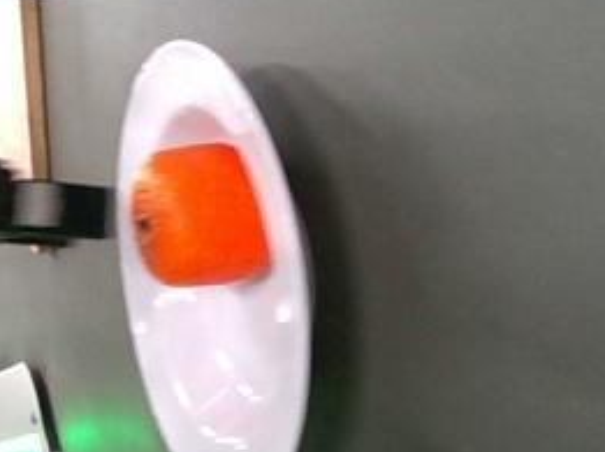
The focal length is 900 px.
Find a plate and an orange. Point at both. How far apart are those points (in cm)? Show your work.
Plate: at (228, 369), depth ≈ 44.1 cm
Orange: at (202, 214), depth ≈ 37.5 cm
Offset across the image ≈ 7.6 cm
Depth offset = 44.1 − 37.5 = 6.6 cm
Total distance = √(offset across the image² + depth offset²) = √(7.6² + 6.6²) = 10.1 cm
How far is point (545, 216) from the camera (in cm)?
25.5
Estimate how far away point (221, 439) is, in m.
0.43
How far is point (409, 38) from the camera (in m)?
0.30
